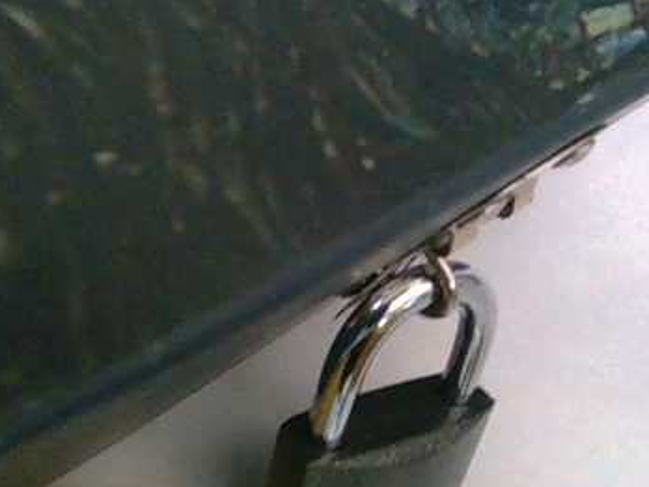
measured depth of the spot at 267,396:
117 millimetres
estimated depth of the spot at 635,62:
67 millimetres
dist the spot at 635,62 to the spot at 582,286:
101 millimetres
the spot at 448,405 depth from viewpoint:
104 millimetres
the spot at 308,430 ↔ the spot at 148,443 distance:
28 millimetres
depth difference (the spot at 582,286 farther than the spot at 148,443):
55 millimetres
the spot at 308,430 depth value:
91 millimetres
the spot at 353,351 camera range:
86 millimetres
